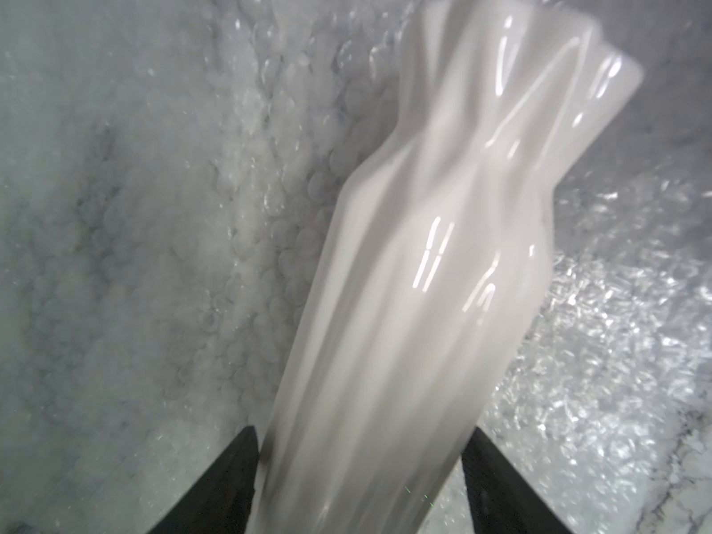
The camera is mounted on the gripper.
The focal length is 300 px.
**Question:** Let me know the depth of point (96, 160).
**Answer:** Roughly 11.4cm.

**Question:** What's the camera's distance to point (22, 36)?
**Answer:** Somewhere near 10.4cm.

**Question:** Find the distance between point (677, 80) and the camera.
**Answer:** The depth is 9.7cm.

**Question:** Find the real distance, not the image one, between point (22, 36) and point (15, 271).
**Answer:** Roughly 8.6cm in a straight line.

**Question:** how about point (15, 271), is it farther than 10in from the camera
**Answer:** no

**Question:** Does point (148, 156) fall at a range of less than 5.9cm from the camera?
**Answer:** no

